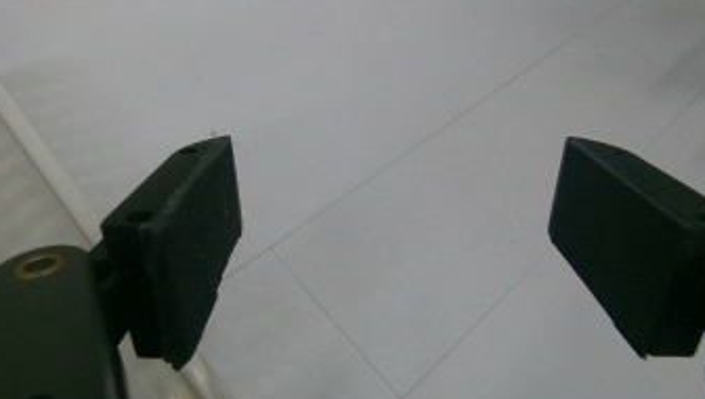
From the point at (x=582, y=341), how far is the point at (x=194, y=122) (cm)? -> 23.2 centimeters
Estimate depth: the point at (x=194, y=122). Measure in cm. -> 25.9 centimeters
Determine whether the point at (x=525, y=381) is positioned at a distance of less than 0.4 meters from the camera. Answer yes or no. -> Yes
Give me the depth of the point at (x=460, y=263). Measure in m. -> 0.228 meters
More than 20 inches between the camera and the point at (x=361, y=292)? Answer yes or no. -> No
